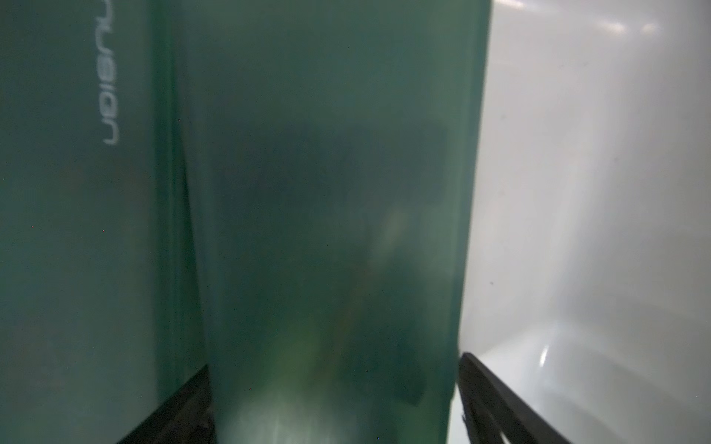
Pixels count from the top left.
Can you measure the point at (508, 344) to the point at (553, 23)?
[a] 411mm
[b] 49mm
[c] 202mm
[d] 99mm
d
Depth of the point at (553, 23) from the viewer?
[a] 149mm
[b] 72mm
b
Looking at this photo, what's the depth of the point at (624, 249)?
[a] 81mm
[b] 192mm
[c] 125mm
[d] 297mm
a
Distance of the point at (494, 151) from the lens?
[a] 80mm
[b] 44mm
a
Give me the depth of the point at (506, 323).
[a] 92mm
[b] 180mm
a
